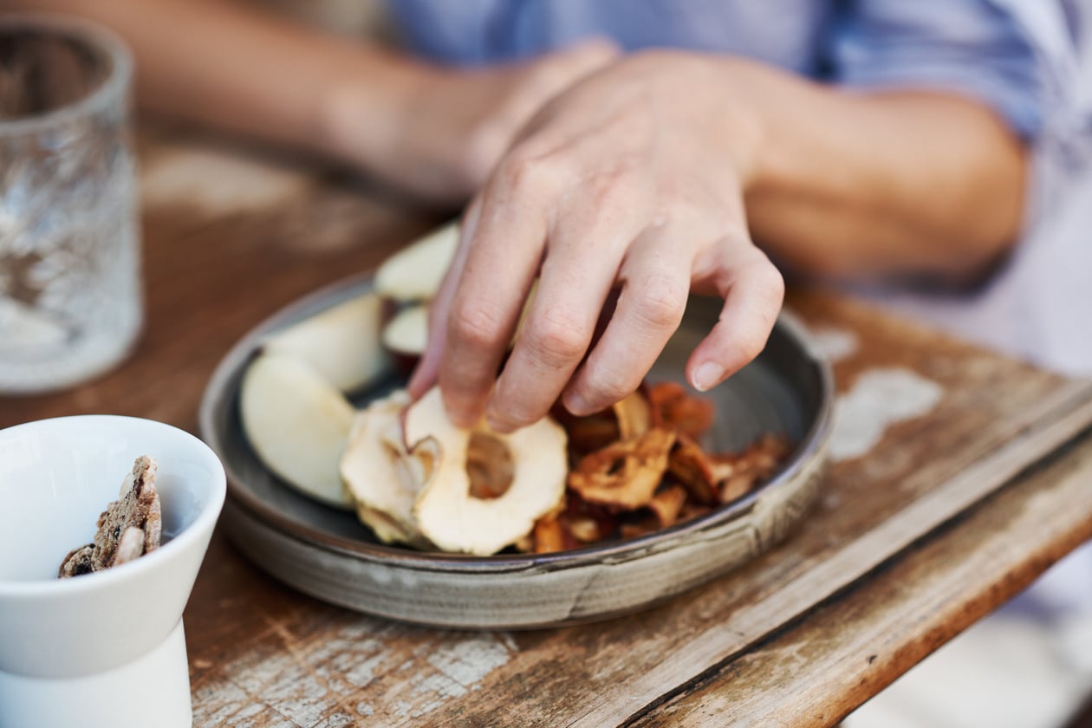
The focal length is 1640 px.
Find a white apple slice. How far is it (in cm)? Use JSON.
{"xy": [454, 482], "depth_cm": 52.9}
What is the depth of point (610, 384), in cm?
51.0
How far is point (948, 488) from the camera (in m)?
0.596
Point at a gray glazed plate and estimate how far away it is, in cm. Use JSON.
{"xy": [533, 580], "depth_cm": 50.1}
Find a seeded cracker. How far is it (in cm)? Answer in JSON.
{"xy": [122, 525], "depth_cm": 44.1}
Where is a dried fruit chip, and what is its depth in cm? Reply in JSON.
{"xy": [625, 471], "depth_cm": 54.5}
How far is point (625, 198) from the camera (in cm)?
53.9
